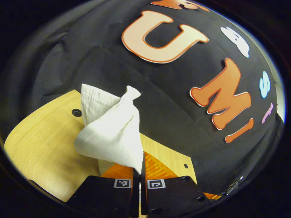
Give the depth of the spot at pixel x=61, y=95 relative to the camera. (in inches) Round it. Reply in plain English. The distance between the lens and the spot at pixel x=61, y=95 is 16 in.
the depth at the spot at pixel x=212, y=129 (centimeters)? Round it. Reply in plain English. The z-distance from the camera to the spot at pixel x=212, y=129 is 48 cm.
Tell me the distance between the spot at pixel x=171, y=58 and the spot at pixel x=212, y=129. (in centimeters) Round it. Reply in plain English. The distance from the spot at pixel x=171, y=58 to the spot at pixel x=212, y=129 is 50 cm.
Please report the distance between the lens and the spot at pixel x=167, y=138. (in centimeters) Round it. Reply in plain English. Looking through the camera, the spot at pixel x=167, y=138 is about 62 cm away.
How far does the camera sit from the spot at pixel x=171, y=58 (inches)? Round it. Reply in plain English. From the lens, the spot at pixel x=171, y=58 is about 13 in away.
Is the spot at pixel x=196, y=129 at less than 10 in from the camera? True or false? false
